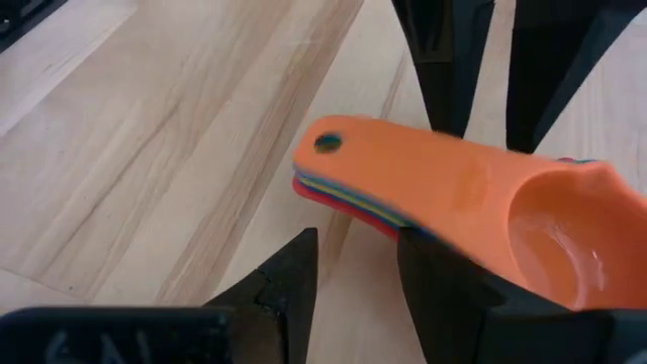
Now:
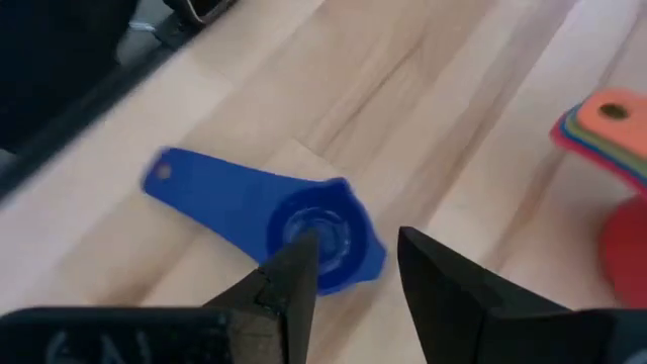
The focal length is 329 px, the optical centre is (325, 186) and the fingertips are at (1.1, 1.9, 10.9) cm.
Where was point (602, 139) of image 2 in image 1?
[319, 178]
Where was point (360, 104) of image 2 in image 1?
[95, 203]
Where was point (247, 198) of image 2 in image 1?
out of view
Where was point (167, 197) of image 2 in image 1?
out of view
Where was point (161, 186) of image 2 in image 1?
out of view
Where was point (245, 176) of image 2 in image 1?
out of view
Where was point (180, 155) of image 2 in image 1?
out of view
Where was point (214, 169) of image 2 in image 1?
out of view
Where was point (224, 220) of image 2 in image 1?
out of view
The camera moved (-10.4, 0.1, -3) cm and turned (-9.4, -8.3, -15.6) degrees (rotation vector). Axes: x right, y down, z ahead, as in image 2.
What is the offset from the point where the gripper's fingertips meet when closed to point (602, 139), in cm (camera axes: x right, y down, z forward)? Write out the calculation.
In image 1: (319, 178)
Lens distortion: small
Corrected for the turn = (319, 178) rotated by (9.4, 8.3, 15.6) degrees = (377, 129)
Disparity in x = 377 − 602 = -225 px
Pixels from centre = 377 − 325 = 52 px
Depth = (focal length × move right − pixels from centre × move ahead) / disparity = (329 × (-10.4) − 52 × (-3)) / (-225) = (-3421.6 − (-156)) / (-225) = -3265.6 / (-225) = 14.5 cm
Right of the camera ≈ 12.4 cm
Down from the camera ≈ -2.1 cm
Offset = (right, down, depth) − fingertips = (12.4, -2.1, 14.5) − (1.1, 1.9, 10.9) = (11.3, -4.0, 3.6) cm
Is that point where the fingertips would close? no
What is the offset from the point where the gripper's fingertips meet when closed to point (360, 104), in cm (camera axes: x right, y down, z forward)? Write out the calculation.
In image 1: (95, 203)
Lens distortion: small
Corrected for the turn = (95, 203) rotated by (9.4, 8.3, 15.6) degrees = (166, 98)
Disparity in x = 166 − 360 = -194 px
Pixels from centre = 166 − 325 = -159 px
Depth = (focal length × move right − pixels from centre × move ahead) / disparity = (329 × (-10.4) − (-159) × (-3)) / (-194) = (-3421.6 − 477) / (-194) = -3898.6 / (-194) = 20.1 cm
Right of the camera = (x − centre x) × depth / focal length = (360 − 325) × 20.1 / 329 = 2.1 cm
Down from the camera = (y − centre y) × depth / focal length = (104 − 186) × 20.1 / 329 = -5.0 cm
Offset = (right, down, depth) − fingertips = (2.1, -5.0, 20.1) − (1.1, 1.9, 10.9) = (1.0, -6.9, 9.2) cm
Is that point where the fingertips would close? no
